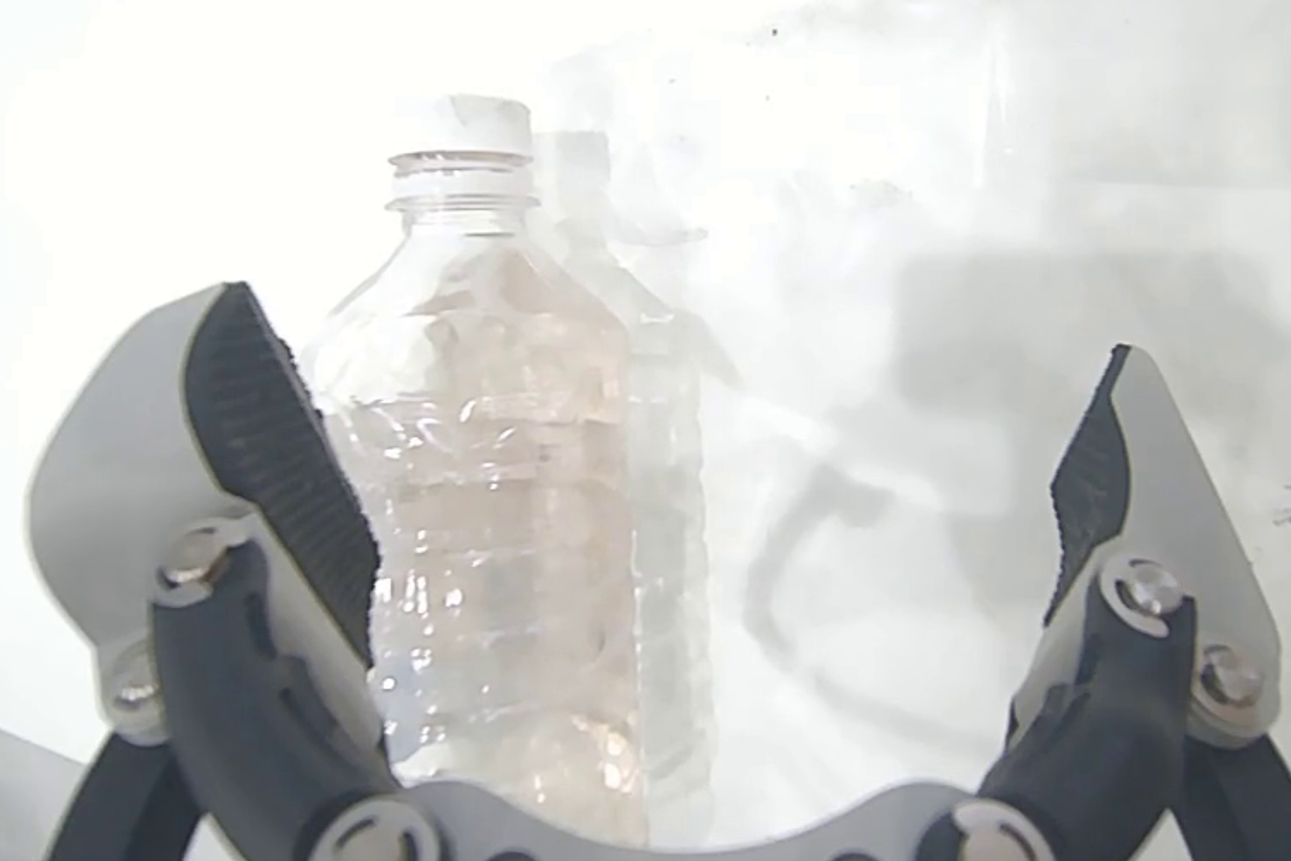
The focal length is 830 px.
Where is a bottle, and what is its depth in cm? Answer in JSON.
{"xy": [663, 455], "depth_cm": 20.1}
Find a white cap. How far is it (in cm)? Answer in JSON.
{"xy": [441, 126], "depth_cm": 16.2}
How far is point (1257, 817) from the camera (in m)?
0.07
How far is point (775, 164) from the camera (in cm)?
18.6
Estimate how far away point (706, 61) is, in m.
0.19
